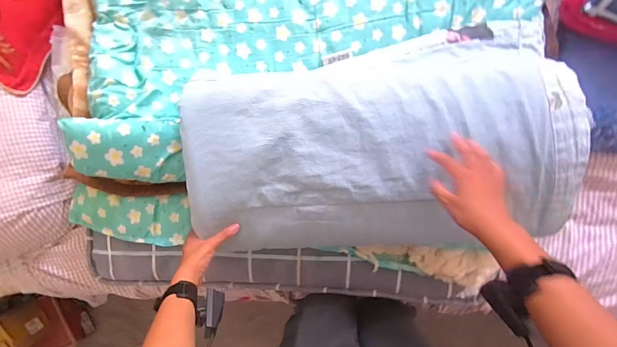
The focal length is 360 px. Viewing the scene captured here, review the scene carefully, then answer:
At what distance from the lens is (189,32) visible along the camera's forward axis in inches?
28.77

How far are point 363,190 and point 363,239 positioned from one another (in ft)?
0.373

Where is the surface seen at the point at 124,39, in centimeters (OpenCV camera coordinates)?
(-36.1, -25.9, 69.2)

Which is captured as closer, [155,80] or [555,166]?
[555,166]

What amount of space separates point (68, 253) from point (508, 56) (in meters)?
1.018

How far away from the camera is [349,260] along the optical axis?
73.9cm

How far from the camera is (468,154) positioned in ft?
1.806

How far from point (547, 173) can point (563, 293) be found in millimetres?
295

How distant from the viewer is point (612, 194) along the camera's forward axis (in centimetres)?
84.4

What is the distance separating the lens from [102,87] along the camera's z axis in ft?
2.111

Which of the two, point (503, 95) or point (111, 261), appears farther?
point (111, 261)

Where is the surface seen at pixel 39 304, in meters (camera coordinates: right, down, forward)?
(-0.916, 0.446, 1.117)

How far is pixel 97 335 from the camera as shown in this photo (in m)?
1.286

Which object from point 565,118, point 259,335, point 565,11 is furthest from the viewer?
point 259,335

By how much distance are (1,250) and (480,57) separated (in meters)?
1.078

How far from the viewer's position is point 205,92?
60.6 centimetres

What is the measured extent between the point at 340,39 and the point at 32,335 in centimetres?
126.5

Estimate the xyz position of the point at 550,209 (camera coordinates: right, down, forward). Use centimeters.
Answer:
(40.1, 6.3, 63.7)

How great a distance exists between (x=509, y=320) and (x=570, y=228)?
20.67 inches

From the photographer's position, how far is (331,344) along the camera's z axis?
1.801ft

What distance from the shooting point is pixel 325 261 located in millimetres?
738

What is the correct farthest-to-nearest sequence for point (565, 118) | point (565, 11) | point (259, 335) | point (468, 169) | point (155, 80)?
point (259, 335), point (565, 11), point (155, 80), point (565, 118), point (468, 169)

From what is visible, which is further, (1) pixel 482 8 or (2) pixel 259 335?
(2) pixel 259 335
